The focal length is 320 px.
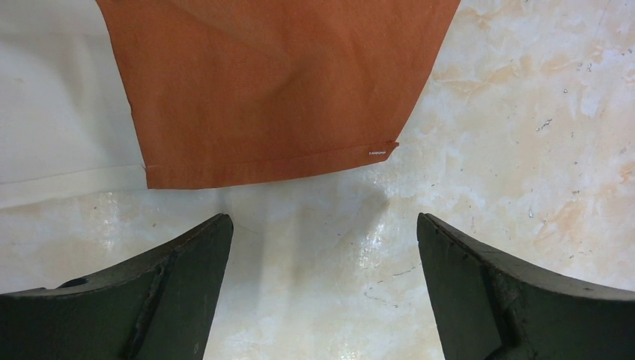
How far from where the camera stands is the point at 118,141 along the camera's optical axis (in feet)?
0.445

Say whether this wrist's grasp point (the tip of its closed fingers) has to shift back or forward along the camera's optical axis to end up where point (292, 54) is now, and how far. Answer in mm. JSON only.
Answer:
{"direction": "back", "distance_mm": 22}

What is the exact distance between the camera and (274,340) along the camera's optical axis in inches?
6.74

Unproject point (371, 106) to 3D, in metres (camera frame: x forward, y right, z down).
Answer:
(0.155, 0.023, -0.035)

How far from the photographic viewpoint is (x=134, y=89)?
0.132 m

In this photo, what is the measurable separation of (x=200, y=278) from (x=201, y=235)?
0.015m

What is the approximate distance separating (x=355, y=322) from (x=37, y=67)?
0.187 meters

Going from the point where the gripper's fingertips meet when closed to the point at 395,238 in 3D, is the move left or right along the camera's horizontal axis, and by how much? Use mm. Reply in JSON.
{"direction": "right", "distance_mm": 39}

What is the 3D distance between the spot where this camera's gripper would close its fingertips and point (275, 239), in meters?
0.028

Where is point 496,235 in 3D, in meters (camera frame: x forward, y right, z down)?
(0.189, 0.102, 0.033)

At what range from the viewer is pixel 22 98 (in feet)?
0.414

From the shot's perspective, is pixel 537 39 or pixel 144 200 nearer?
pixel 144 200

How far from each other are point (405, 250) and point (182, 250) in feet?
0.394

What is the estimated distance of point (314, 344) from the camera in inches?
6.96

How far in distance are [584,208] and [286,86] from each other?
19.7 cm

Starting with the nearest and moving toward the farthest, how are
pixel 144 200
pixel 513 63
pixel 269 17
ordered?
pixel 269 17 → pixel 144 200 → pixel 513 63

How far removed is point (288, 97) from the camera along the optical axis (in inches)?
5.66

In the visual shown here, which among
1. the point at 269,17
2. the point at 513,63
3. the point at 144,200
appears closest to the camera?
the point at 269,17

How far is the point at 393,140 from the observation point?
0.158 meters

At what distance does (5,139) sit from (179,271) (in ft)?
0.326

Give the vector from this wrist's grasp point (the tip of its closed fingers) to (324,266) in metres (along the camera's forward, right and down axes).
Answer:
(0.020, 0.001, 0.026)

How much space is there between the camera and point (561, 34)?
6.80 inches

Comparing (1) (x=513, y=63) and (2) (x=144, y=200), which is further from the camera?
(1) (x=513, y=63)

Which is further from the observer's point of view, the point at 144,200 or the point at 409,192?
the point at 409,192

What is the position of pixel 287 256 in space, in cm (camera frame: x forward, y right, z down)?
(16.4, -1.8, 3.8)

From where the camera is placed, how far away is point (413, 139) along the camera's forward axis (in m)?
0.166

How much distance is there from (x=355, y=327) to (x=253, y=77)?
141 millimetres
